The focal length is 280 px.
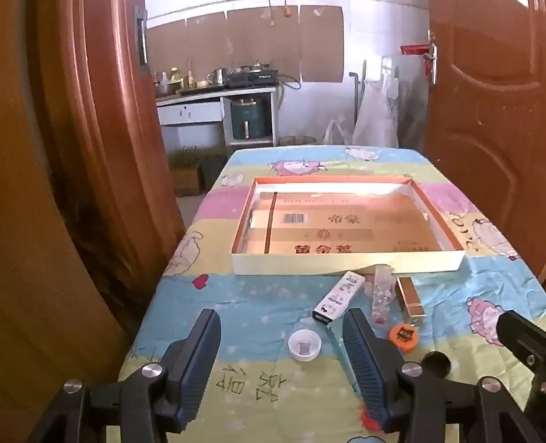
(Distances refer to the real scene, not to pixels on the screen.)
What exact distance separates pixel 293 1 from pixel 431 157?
5.409ft

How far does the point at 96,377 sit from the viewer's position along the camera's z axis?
21.3 centimetres

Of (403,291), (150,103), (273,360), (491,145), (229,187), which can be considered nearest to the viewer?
(273,360)

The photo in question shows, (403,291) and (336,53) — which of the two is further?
(336,53)

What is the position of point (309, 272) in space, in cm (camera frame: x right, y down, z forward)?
(4.4, 6.2, 33.5)

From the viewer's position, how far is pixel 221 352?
0.249 meters

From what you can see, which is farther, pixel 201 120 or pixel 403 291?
pixel 201 120

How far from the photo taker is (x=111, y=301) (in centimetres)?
26.4

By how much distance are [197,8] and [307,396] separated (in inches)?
99.05

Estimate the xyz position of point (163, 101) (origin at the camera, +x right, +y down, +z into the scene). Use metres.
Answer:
(-0.725, -0.807, 1.663)

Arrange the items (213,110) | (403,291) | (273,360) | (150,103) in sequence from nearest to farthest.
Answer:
(273,360) → (403,291) → (150,103) → (213,110)

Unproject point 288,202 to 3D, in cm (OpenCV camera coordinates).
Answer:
(2.7, -3.2, 48.4)

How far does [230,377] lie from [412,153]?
29.96 inches

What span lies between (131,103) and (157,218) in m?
0.157

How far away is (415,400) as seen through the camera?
5.5 cm

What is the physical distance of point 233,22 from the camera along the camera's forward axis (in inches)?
71.40

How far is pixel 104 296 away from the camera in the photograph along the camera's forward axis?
0.254 meters

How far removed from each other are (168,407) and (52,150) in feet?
0.985

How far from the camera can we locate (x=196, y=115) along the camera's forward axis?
1.732 m

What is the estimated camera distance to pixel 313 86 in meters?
2.034

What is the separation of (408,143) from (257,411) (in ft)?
5.978

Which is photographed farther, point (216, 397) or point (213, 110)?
point (213, 110)

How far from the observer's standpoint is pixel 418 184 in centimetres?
55.2
